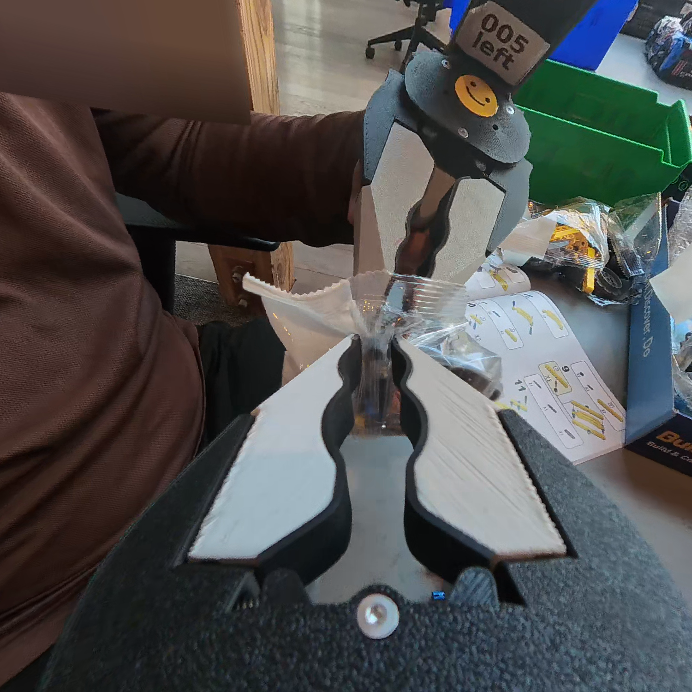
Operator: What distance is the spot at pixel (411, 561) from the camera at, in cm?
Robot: about 22.5 cm
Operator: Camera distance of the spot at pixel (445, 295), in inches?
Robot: about 6.1 in
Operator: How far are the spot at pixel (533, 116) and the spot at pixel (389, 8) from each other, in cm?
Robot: about 456.1 cm
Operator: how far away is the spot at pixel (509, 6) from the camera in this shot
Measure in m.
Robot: about 0.171 m
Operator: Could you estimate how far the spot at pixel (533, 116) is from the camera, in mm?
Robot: about 432 mm
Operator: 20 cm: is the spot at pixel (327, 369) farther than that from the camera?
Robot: no
